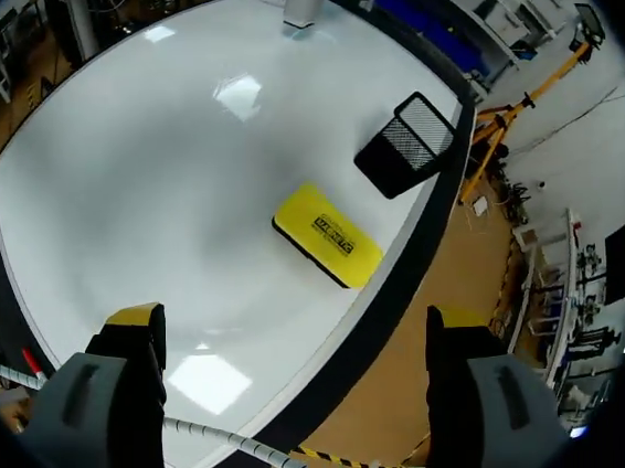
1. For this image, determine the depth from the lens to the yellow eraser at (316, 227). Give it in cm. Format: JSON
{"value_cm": 21.1}
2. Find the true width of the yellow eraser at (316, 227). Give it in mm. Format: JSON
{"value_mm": 50}
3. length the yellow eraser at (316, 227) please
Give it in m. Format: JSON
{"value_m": 0.107}
